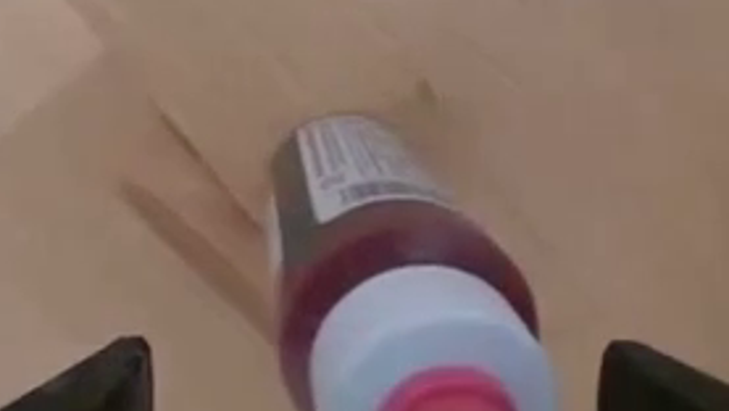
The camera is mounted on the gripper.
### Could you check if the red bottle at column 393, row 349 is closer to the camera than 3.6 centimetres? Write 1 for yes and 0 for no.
0

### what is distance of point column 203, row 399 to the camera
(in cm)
18.1 centimetres

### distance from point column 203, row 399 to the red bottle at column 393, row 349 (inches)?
4.3 inches

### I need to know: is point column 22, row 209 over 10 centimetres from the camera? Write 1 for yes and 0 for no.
1

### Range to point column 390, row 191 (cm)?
11.2 centimetres

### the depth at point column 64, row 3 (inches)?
6.2 inches

